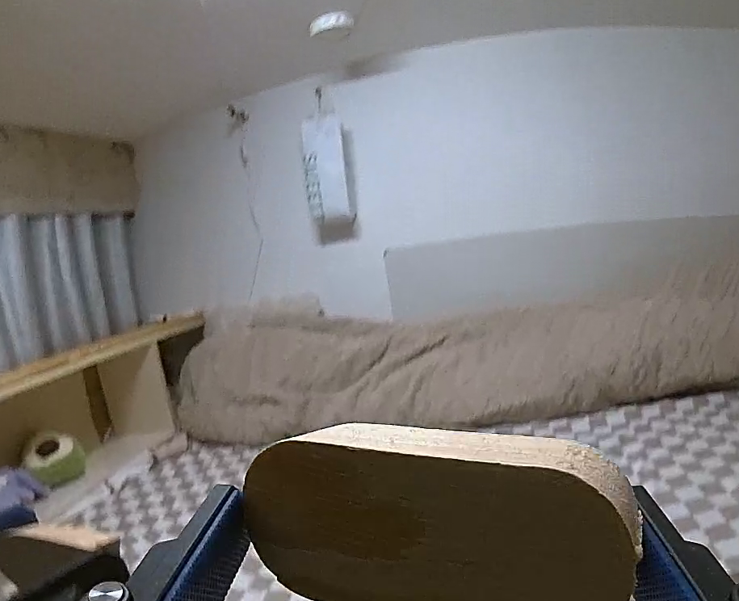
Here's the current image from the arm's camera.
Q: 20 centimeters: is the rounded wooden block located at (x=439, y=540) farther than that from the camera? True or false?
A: false
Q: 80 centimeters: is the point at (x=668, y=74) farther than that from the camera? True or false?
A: true
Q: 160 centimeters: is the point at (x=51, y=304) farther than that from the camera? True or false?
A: false
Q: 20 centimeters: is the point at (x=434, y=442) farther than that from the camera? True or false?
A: false
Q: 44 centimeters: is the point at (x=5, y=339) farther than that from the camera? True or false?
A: true
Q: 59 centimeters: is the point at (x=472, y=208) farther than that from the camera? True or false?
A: true
